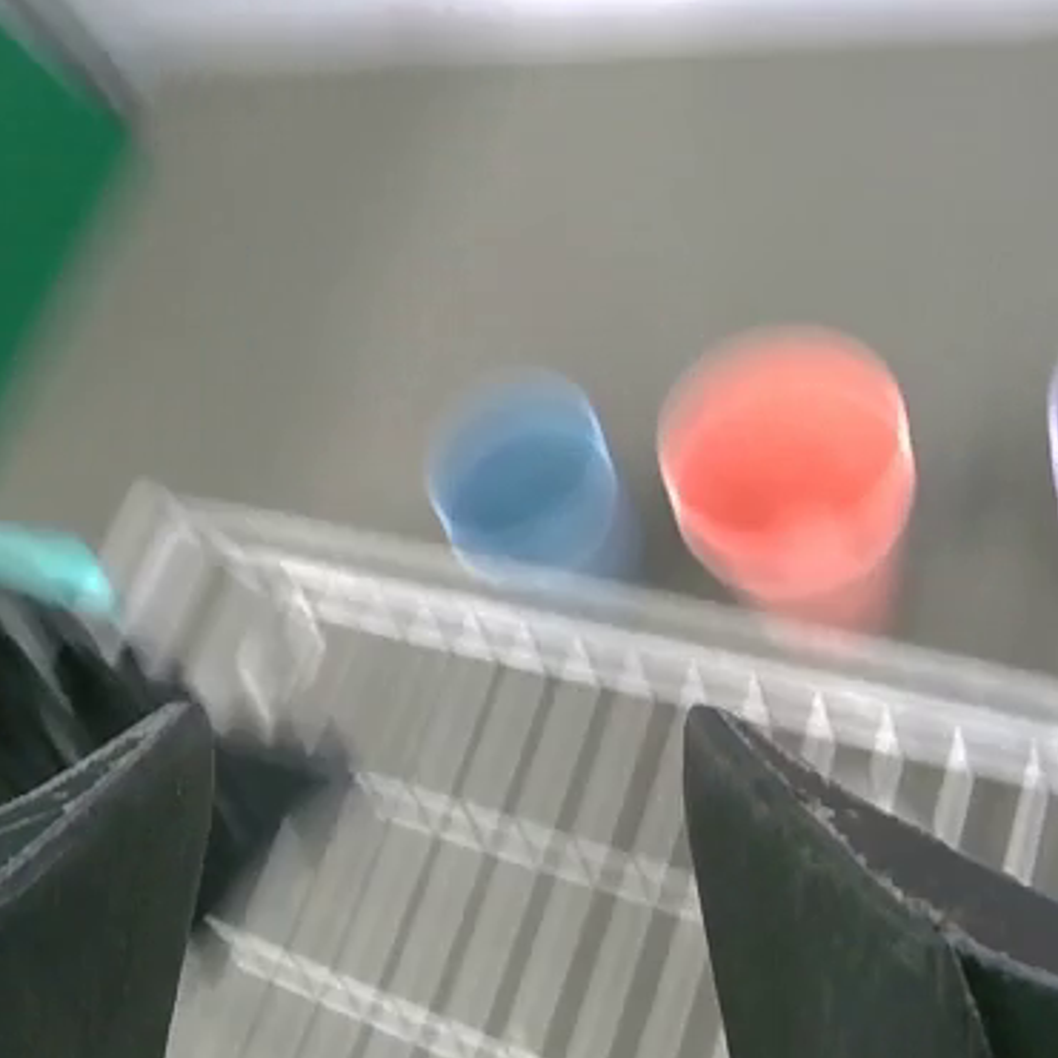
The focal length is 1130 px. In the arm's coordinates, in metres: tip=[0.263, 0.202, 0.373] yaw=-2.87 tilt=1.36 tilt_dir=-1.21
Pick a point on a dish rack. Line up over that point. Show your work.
Dish rack: at (453, 1039)
Spot straight below the gripper: (791, 1001)
Gap right in the image ≈ -0.147 m
Gap up in the image ≈ -0.010 m
Image right, in the arm's axes = (cos(yaw), sin(yaw)) = (cos(-2.87), sin(-2.87)) = (-0.963, -0.268)
Image up, in the arm's axes = (-sin(yaw), cos(yaw)) = (0.268, -0.963)
Move = gap right × image right + gap up × image up = -0.147 × (-0.963, -0.268) + (-0.010) × (0.268, -0.963) = (0.139, 0.049) m
Goal = tip + move = (0.263, 0.202) + (0.139, 0.049) = (0.402, 0.251) m
Length of the move = √(0.139² + 0.049²) = 0.147 m
Lined up already (within 0.02 m)? 0.147 ≥ 0.02, so no
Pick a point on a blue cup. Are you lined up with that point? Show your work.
Blue cup: at (521, 467)
Spot straight below the gripper: (791, 1001)
Gap right in the image ≈ -0.087 m
Gap up in the image ≈ 0.230 m
Image right, in the arm's axes = (cos(yaw), sin(yaw)) = (cos(-2.87), sin(-2.87)) = (-0.963, -0.268)
Image up, in the arm's axes = (-sin(yaw), cos(yaw)) = (0.268, -0.963)
Move = gap right × image right + gap up × image up = -0.087 × (-0.963, -0.268) + 0.230 × (0.268, -0.963) = (0.145, -0.198) m
Goal = tip + move = (0.263, 0.202) + (0.145, -0.198) = (0.408, 0.004) m
Length of the move = √(0.145² + (-0.198)²) = 0.245 m
Lined up (within 0.02 m)? 0.245 ≥ 0.02, so no
